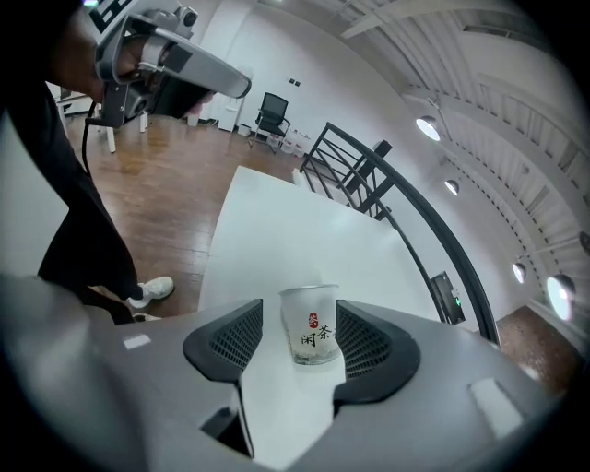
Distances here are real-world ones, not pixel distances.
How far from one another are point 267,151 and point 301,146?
34.98 inches

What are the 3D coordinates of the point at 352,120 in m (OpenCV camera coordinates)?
(1.314, -2.659, 2.611)

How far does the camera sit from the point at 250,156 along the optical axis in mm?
2110

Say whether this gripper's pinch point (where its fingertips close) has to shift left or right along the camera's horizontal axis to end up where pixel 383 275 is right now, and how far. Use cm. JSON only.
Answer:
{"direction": "right", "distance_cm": 24.5}

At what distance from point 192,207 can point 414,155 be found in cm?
556.6

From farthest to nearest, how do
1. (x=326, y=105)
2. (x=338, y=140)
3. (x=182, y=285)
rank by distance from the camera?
(x=338, y=140) > (x=326, y=105) > (x=182, y=285)

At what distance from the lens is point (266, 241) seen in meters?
0.23

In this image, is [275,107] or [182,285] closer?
[182,285]

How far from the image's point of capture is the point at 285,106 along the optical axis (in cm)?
210.6

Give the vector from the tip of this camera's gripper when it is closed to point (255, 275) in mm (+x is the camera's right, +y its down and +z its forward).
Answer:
(-50, 6, 79)

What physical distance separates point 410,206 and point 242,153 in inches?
208.47

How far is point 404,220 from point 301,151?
425.4 centimetres

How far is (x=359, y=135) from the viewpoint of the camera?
2916 millimetres

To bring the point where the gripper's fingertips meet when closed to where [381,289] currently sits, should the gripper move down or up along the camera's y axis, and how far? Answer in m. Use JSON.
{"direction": "down", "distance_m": 0.086}

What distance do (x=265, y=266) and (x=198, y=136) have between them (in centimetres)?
288.8

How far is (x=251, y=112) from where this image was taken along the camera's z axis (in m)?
2.33

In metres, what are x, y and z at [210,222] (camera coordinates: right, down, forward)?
(-0.742, -0.090, 1.083)

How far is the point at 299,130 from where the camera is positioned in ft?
9.09

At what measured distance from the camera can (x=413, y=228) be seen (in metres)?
4.04

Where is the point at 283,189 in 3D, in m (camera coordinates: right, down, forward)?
(-0.034, -0.112, 0.347)

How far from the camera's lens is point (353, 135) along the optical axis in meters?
2.90

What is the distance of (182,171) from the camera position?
1235mm

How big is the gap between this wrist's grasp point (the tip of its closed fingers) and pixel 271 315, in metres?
0.08

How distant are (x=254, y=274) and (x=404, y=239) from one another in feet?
2.89

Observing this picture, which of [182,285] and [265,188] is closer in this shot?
[265,188]

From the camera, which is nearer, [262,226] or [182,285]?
[262,226]

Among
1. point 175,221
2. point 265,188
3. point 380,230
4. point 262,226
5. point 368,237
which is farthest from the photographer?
point 175,221
